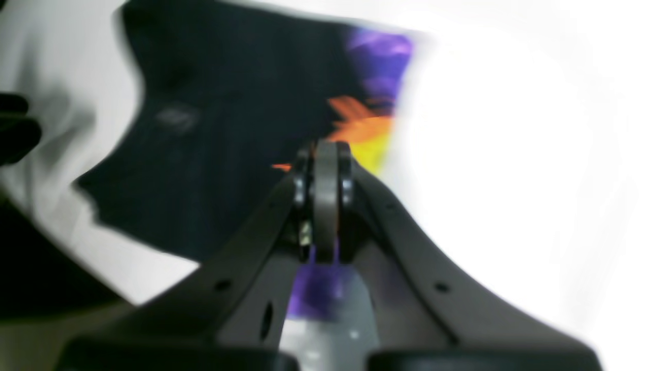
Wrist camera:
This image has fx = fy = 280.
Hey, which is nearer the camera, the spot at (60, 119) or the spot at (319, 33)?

The spot at (319, 33).

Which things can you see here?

A dark garment with colourful patches, a white surface, a black gripper

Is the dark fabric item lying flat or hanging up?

It is lying spread out on a white surface.

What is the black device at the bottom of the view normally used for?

Gripping and picking up objects

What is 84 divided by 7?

12

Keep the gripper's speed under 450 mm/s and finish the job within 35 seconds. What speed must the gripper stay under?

The gripper must stay under 450 mm/s.

